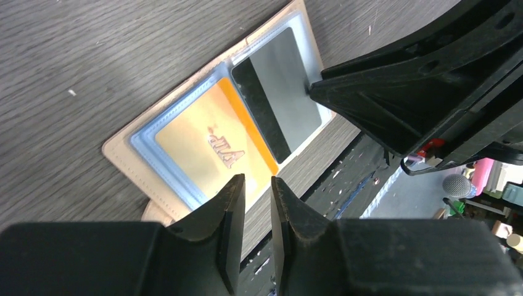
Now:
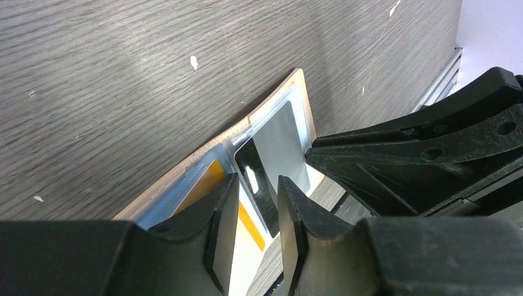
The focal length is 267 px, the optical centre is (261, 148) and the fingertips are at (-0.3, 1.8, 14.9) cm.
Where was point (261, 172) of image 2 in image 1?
[263, 99]
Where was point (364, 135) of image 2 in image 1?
[367, 60]
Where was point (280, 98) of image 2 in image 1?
[280, 23]
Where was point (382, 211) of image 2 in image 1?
[389, 142]
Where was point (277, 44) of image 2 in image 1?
out of view
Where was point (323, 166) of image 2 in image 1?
[326, 99]
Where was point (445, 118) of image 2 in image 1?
[449, 25]
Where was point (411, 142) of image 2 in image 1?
[411, 59]
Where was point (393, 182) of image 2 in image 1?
[396, 107]
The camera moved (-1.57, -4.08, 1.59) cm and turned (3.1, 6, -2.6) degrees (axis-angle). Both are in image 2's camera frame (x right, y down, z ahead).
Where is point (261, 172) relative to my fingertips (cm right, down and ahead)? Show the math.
In image 1: (263, 99)
Lens distortion: small
Corrected for the turn = (263, 99) rotated by (-3.1, -6, 2.6) degrees = (237, 113)
Disparity in y = 113 - 172 = -59 px
Pixels from centre = 113 - 148 = -35 px
Depth = (focal length * move down - pixels from centre * move ahead) / disparity = (267 * (-4.08) - (-35) * 1.59) / (-59) = (-1089.36 - (-55.65)) / (-59) = -1033.71 / (-59) = 17.5 cm
Right of the camera = (x - centre x) * depth / focal length = (261 - 261) * 17.5 / 267 = 0.0 cm
Down from the camera = (y - centre y) * depth / focal length = (172 - 148) * 17.5 / 267 = 1.6 cm
From the fingertips = (right, down, depth) - fingertips = (0.0, 1.6, 17.5) - (-0.3, 1.8, 14.9) = (0.3, -0.2, 2.6) cm
Would the fingertips close on that exact spot? no
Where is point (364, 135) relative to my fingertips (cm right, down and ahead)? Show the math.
In image 1: (367, 60)
Lens distortion: small
Corrected for the turn = (367, 60) rotated by (-3.1, -6, 2.6) degrees = (338, 83)
Disparity in y = 83 - 135 = -52 px
Pixels from centre = 83 - 148 = -65 px
Depth = (focal length * move down - pixels from centre * move ahead) / disparity = (267 * (-4.08) - (-65) * 1.59) / (-52) = (-1089.36 - (-103.35)) / (-52) = -986.01 / (-52) = 19.0 cm
Right of the camera = (x - centre x) * depth / focal length = (364 - 261) * 19.0 / 267 = 7.3 cm
Down from the camera = (y - centre y) * depth / focal length = (135 - 148) * 19.0 / 267 = -0.9 cm
From the fingertips = (right, down, depth) - fingertips = (7.3, -0.9, 19.0) - (-0.3, 1.8, 14.9) = (7.6, -2.7, 4.1) cm
Would the fingertips close on that exact spot? no
